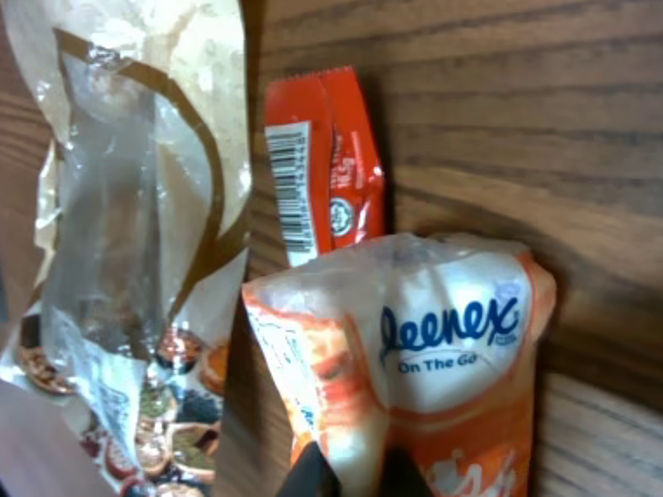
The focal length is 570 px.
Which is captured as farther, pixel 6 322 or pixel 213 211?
pixel 6 322

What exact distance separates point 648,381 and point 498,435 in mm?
26

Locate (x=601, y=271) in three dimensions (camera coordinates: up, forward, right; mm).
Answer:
(-4, 91, 45)

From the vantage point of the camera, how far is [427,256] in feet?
0.288

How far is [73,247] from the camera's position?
0.189 metres

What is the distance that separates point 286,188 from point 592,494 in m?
0.089

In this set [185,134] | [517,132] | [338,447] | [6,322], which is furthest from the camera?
[6,322]

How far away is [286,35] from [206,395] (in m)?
0.100

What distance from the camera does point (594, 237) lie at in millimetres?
90

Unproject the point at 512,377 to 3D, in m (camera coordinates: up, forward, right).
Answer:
(-0.022, 0.092, 0.030)

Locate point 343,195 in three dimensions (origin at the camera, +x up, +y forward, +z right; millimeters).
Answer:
(11, 117, 3)

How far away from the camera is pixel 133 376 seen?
0.550 ft

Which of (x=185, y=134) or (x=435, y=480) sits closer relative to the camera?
(x=435, y=480)

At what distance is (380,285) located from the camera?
8.0cm

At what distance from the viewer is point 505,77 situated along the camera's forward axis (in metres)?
0.096

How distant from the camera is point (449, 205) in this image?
0.362 ft

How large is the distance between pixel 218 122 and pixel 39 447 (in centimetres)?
39.6

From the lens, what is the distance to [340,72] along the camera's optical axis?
11.3cm

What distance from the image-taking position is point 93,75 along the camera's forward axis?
0.147m

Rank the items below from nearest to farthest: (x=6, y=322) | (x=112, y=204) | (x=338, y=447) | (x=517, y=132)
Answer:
(x=338, y=447)
(x=517, y=132)
(x=112, y=204)
(x=6, y=322)

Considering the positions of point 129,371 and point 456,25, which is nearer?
point 456,25

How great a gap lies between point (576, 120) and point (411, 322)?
4.2 centimetres

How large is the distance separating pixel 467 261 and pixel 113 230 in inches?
4.85
